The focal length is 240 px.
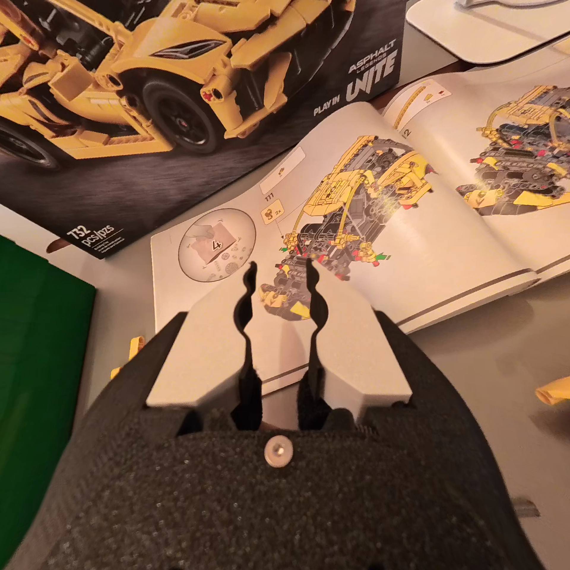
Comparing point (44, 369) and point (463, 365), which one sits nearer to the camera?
point (463, 365)

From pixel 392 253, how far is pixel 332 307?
83 millimetres

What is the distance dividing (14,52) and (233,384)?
0.236 meters

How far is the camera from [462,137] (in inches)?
7.06

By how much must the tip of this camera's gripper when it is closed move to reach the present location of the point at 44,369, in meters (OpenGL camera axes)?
(-0.193, -0.082, -0.039)

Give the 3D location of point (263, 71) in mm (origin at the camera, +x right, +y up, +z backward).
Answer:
(-18, 178, -199)

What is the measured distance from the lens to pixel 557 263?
0.447 feet

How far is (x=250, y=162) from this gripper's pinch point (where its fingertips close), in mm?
160

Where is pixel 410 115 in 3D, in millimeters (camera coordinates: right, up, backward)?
(107, 145, -204)

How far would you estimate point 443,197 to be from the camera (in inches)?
6.06

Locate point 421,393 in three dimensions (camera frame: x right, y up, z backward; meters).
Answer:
(0.037, -0.029, -0.065)

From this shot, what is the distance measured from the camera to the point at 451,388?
0.066 m

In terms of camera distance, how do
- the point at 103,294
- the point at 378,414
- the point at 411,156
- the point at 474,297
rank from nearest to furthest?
the point at 378,414 < the point at 474,297 < the point at 411,156 < the point at 103,294

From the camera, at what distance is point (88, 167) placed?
0.659ft

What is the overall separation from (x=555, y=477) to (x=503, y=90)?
0.279m

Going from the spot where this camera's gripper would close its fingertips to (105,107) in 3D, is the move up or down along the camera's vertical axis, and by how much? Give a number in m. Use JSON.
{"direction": "up", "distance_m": 0.117}

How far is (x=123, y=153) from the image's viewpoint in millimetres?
203

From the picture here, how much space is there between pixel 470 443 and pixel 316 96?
281 millimetres

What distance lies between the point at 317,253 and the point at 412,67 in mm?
256

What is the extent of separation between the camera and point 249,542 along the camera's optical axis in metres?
0.039

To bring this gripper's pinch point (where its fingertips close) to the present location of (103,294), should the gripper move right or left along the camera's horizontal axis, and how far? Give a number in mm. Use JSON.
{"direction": "left", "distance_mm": 194}

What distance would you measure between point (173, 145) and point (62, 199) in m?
0.108

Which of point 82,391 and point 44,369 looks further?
point 82,391

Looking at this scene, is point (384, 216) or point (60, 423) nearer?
point (384, 216)

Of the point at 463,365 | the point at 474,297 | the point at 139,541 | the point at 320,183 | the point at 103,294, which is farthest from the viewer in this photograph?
the point at 103,294

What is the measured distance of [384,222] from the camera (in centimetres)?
16.2

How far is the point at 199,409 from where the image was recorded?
2.46 inches
